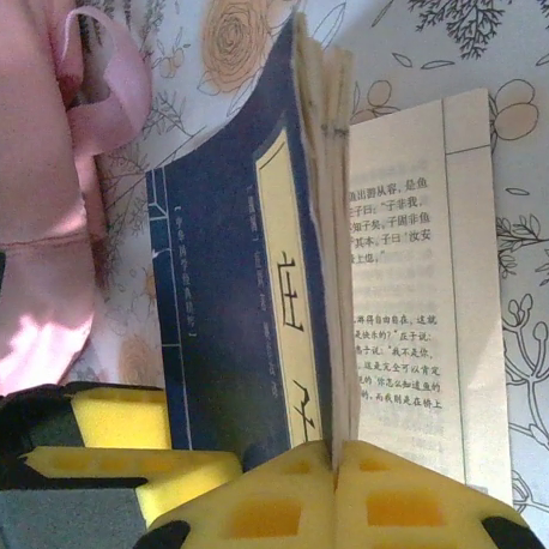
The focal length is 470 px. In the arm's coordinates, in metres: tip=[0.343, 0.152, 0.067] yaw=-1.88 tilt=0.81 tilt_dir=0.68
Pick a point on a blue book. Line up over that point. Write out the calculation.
Blue book: at (218, 289)
Where the gripper would land: (455, 406)
Error right in the picture: about -0.067 m
Error up in the picture: about 0.034 m
Picture right, in the arm's axes = (cos(yaw), sin(yaw)) = (cos(-1.88), sin(-1.88)) = (-0.304, -0.953)
Picture up, in the arm's axes = (-sin(yaw), cos(yaw)) = (0.953, -0.304)
Move = error right * picture right + error up * picture up = -0.067 * (-0.304, -0.953) + 0.034 * (0.953, -0.304) = (0.053, 0.054) m
Goal = tip + move = (0.343, 0.152) + (0.053, 0.054) = (0.396, 0.206) m
Length of the move = sqrt(0.053^2 + 0.054^2) = 0.076 m
Already lined up (within 0.02 m)? 0.076 >= 0.02, so no
